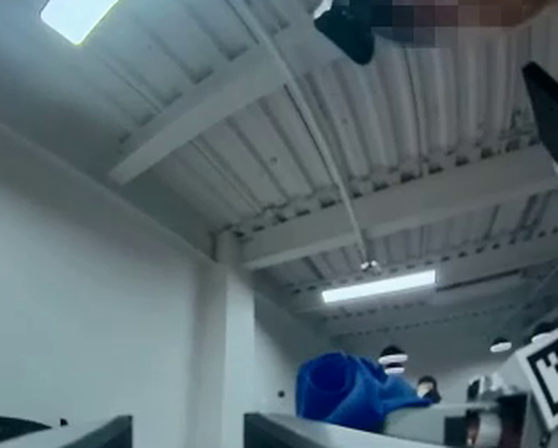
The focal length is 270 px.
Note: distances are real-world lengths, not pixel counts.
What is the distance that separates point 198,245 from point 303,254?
2.978 ft

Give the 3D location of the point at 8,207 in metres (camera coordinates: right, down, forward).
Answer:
(-1.287, -0.164, 0.898)

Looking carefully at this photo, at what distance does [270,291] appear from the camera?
128.46 inches

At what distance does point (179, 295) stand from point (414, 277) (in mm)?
2060

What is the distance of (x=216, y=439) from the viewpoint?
4.883ft

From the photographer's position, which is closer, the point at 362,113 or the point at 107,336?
the point at 107,336

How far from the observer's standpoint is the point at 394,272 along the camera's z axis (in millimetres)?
3463

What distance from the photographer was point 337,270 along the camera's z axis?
3473 mm

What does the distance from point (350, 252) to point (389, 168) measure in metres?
1.215

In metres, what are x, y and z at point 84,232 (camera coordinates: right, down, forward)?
(-1.101, 0.005, 1.291)

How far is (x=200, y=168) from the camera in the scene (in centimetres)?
192.6

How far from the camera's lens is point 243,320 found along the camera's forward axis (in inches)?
88.34

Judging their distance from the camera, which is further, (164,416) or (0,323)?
(164,416)

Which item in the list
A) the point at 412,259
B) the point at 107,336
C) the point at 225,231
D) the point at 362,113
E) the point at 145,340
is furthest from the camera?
the point at 412,259

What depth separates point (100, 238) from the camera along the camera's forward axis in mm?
1392

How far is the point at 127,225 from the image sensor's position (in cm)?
163.1

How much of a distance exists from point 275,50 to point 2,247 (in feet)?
4.902

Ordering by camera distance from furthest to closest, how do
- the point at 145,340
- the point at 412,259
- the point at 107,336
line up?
1. the point at 412,259
2. the point at 145,340
3. the point at 107,336

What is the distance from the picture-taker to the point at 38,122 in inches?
43.48

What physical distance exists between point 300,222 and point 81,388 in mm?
2076

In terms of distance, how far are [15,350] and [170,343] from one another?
1063mm

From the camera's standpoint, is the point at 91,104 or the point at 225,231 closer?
the point at 91,104

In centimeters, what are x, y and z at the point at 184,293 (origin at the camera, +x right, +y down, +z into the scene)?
(-71.3, 53.2, 195.3)
